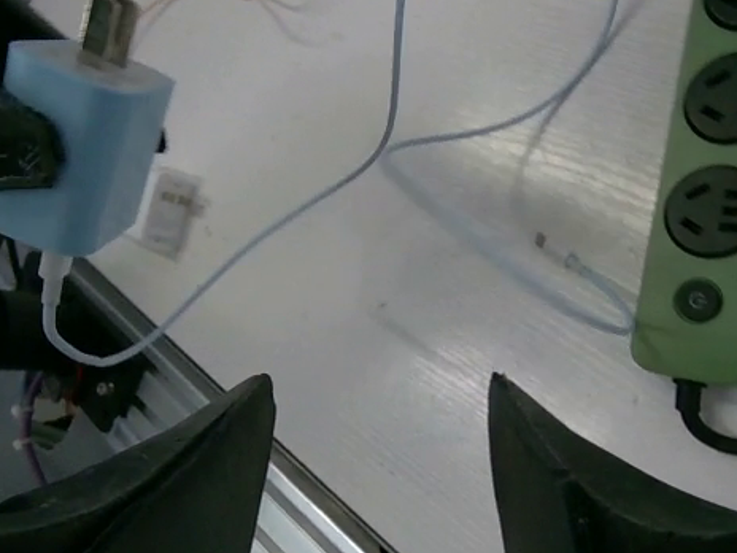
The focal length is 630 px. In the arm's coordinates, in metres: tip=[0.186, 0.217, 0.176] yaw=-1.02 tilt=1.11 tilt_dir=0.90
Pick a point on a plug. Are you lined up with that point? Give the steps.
Plug: at (107, 100)
Spot straight below the gripper: (598, 390)
Error right in the picture ≈ -0.039 m
Error up in the picture ≈ 0.064 m
Picture right, in the arm's axes = (cos(yaw), sin(yaw)) = (cos(-1.02), sin(-1.02)) = (0.523, -0.852)
Picture up, in the arm's axes = (-sin(yaw), cos(yaw)) = (0.852, 0.523)
Move = error right · picture right + error up · picture up = -0.039 · (0.523, -0.852) + 0.064 · (0.852, 0.523) = (0.034, 0.067) m
Goal = tip + move = (0.186, 0.217) + (0.034, 0.067) = (0.220, 0.284) m
Length of the move = √(0.034² + 0.067²) = 0.075 m
Lined up (within 0.02 m)? 0.075 ≥ 0.02, so no
